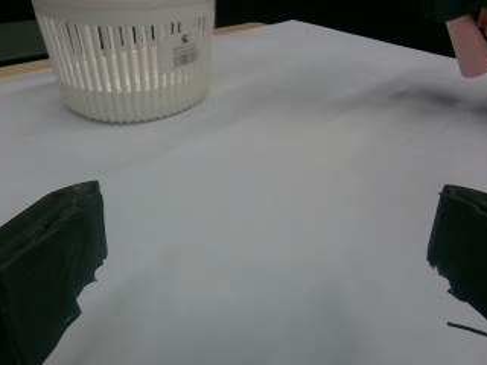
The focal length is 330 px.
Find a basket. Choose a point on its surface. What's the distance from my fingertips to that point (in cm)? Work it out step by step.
Where the fingertips would meet: pixel (264, 204), depth ≈ 11.4 cm
Basket: pixel (125, 58), depth ≈ 25.9 cm
Ahead = object depth - fingertip depth = 25.9 - 11.4 = 14.5 cm
Right of the fingertips ≈ -9.6 cm
Down from the fingertips ≈ -10.5 cm
Distance = √(ahead² + right² + down²) = √(14.5² + (-9.6)² + (-10.5)²) = 20.3 cm
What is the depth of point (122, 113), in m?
0.287
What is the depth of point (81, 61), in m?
0.261
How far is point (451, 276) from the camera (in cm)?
8.4
